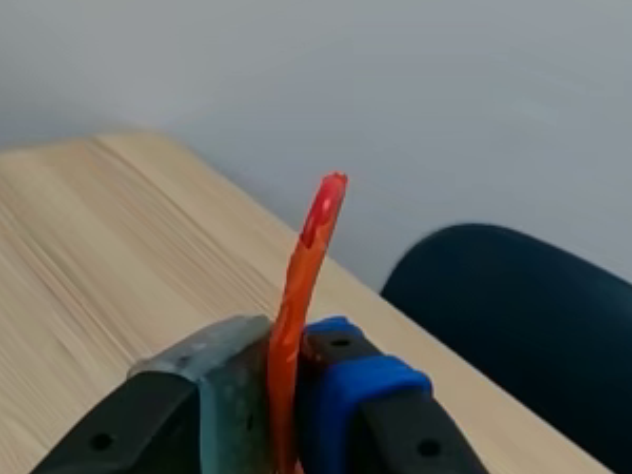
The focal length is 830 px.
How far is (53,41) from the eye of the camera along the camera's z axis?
0.893 m

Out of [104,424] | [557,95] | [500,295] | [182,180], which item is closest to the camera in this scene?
[104,424]

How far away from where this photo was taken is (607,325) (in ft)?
2.053

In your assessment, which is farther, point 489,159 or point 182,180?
point 489,159

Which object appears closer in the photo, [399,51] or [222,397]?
[222,397]

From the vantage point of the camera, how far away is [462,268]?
69.4 cm

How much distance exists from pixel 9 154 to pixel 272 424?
80.7 centimetres

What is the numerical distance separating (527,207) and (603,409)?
432 millimetres

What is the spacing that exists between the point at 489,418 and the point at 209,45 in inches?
20.12

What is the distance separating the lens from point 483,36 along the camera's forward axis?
901 millimetres

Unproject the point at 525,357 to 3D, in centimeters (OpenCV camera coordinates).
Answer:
(17.0, 9.7, 65.3)

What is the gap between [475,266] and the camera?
0.689 metres

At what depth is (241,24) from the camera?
0.890 m

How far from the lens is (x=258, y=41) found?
0.899m

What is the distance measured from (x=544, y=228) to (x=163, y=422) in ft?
3.219

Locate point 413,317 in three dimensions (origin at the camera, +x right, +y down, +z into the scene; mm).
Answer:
(85, 70, 710)

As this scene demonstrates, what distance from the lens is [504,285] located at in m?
0.674

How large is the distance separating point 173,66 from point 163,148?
87 millimetres

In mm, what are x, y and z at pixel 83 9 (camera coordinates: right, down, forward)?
(-234, -228, 879)

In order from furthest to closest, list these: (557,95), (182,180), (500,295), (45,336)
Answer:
(557,95) > (182,180) > (500,295) > (45,336)

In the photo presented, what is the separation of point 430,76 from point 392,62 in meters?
0.045

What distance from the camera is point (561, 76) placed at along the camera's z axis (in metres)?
0.925

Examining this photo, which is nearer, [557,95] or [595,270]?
[595,270]
